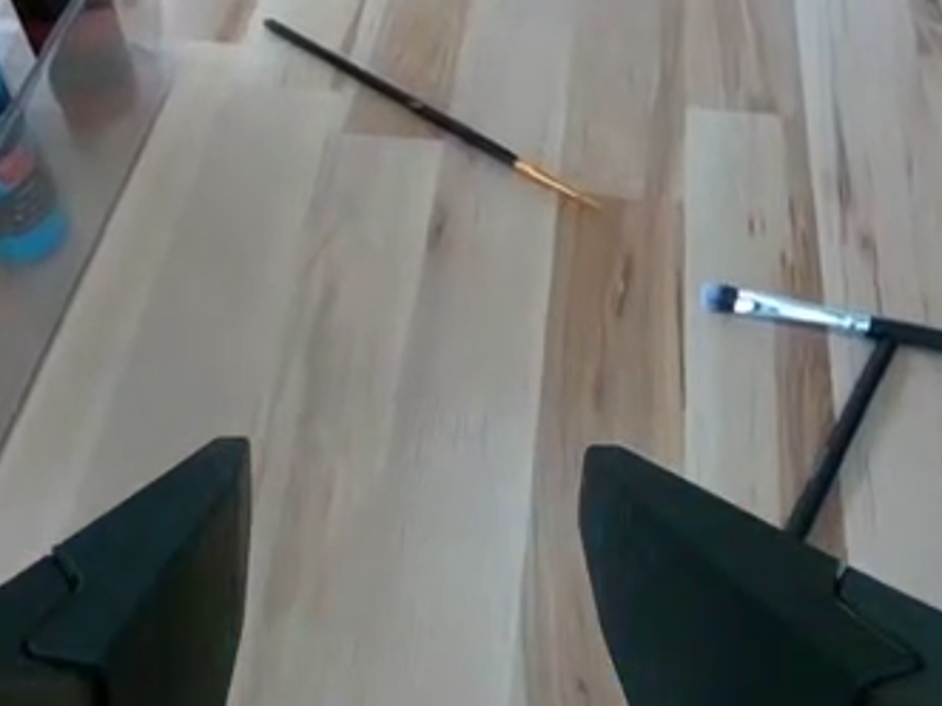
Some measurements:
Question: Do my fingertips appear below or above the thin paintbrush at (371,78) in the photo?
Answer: Below

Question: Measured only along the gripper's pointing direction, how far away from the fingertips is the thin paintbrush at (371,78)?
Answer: Around 11.1 in

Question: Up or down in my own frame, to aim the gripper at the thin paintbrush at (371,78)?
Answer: Up

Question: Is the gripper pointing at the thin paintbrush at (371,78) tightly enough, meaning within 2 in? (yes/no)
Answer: Yes

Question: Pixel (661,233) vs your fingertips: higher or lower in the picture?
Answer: Higher

